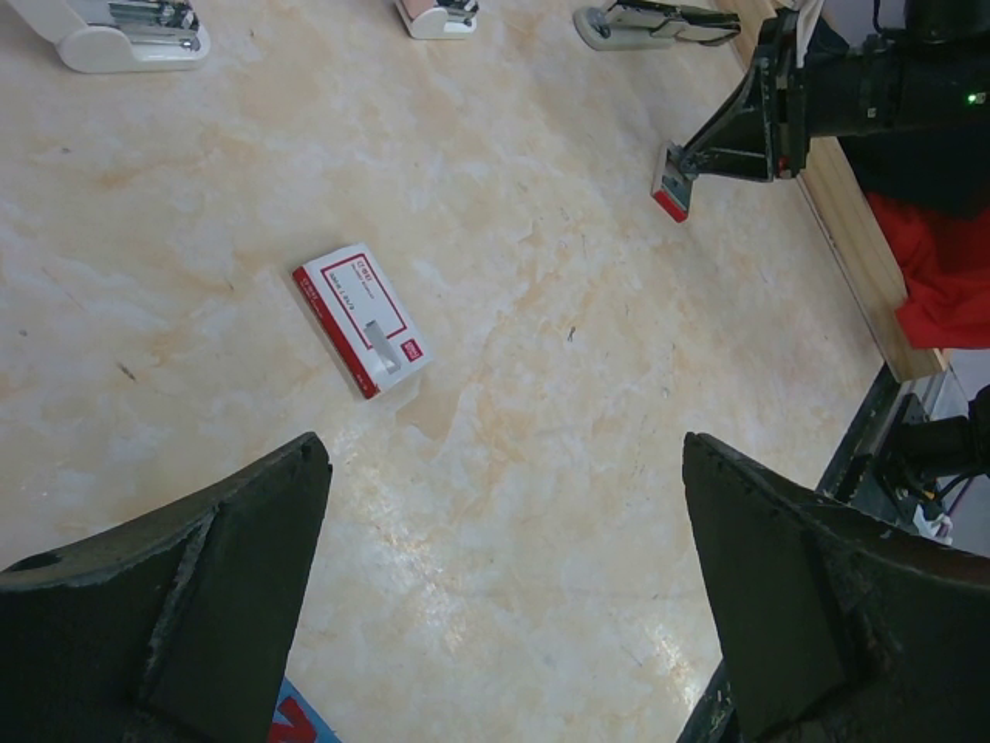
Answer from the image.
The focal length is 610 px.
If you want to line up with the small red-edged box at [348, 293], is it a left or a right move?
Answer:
Left.
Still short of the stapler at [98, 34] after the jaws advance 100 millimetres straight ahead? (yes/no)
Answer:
Yes.
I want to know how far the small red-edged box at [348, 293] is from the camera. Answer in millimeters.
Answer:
About 283 millimetres.
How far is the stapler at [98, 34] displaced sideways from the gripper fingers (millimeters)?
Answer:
162 millimetres left.
